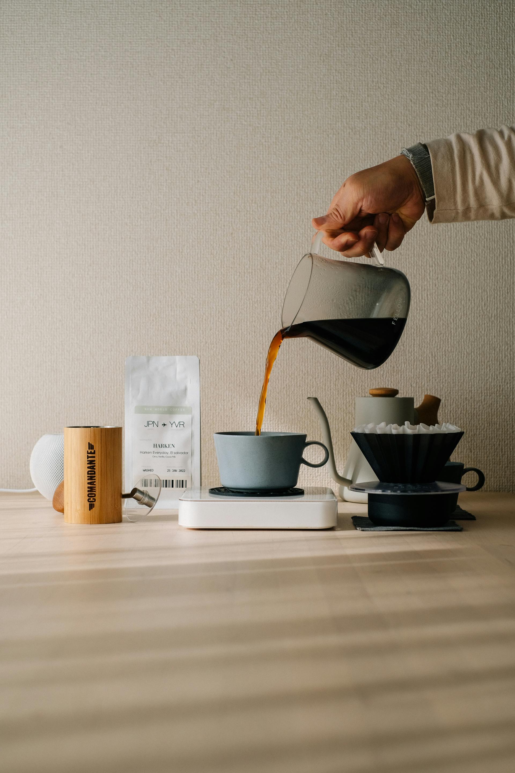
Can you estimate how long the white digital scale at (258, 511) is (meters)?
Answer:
about 0.157 metres
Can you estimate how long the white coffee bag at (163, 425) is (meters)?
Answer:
about 0.172 metres
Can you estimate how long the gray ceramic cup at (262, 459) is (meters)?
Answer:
about 0.114 metres
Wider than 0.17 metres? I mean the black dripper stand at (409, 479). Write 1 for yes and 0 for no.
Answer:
0
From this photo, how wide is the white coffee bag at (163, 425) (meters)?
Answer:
about 0.083 metres
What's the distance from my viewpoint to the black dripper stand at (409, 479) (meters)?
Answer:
about 0.923 metres
